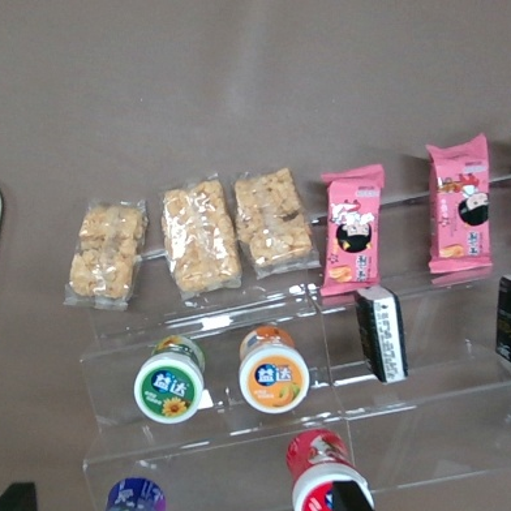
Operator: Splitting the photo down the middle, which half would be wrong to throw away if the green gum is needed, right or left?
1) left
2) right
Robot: 1
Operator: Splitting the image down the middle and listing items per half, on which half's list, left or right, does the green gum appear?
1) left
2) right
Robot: 1
